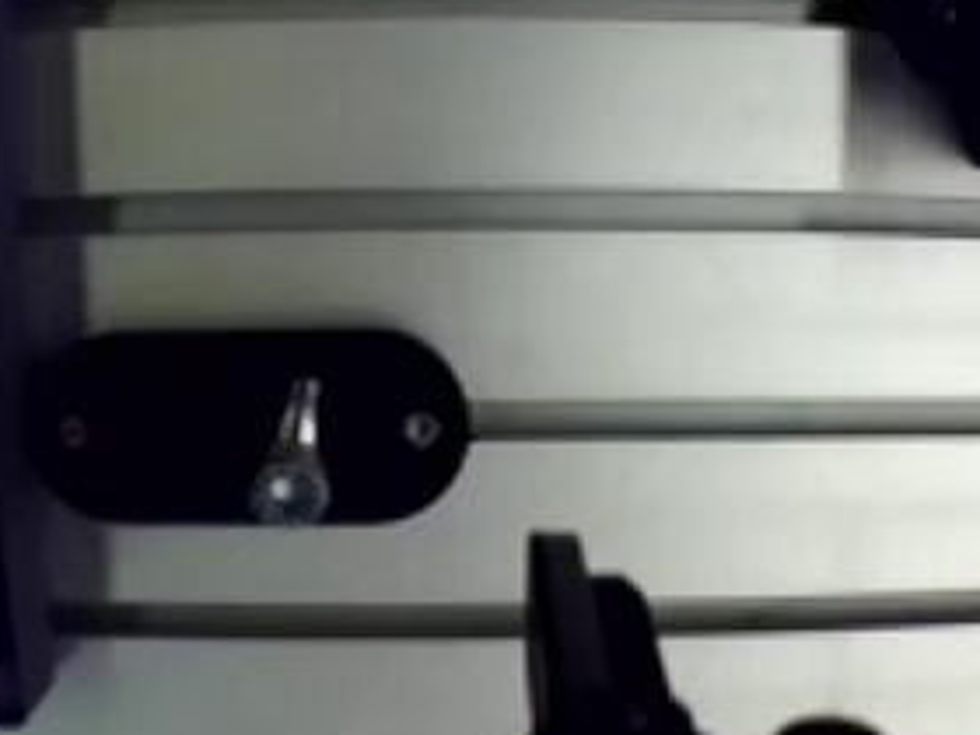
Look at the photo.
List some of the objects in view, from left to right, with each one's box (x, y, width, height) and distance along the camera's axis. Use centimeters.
1. black oval plate: [28, 329, 444, 196]; 30.8 cm
2. silver metal lever: [248, 378, 81, 147]; 27.1 cm

